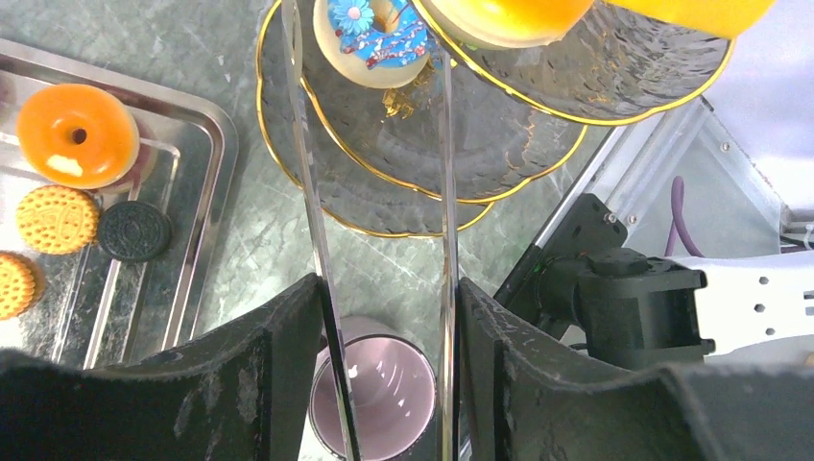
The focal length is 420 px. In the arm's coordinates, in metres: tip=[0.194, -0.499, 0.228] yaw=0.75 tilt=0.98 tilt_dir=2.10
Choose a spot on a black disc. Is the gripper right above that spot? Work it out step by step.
Black disc: pixel (133, 232)
Where the gripper would land: (322, 265)
Offset right in the picture ≈ -0.139 m
Offset up in the picture ≈ 0.023 m
Picture right, in the arm's axes = (cos(yaw), sin(yaw)) = (cos(0.75), sin(0.75)) = (0.732, 0.682)
Picture up, in the arm's axes = (-sin(yaw), cos(yaw)) = (-0.682, 0.732)
Move = offset right × picture right + offset up × picture up = -0.139 × (0.732, 0.682) + 0.023 × (-0.682, 0.732) = (-0.117, -0.078) m
Goal = tip + move = (0.194, -0.499) + (-0.117, -0.078) = (0.077, -0.577) m
Length of the move = √((-0.117)² + (-0.078)²) = 0.141 m
Lined up (within 0.02 m)? 0.141 ≥ 0.02, so no
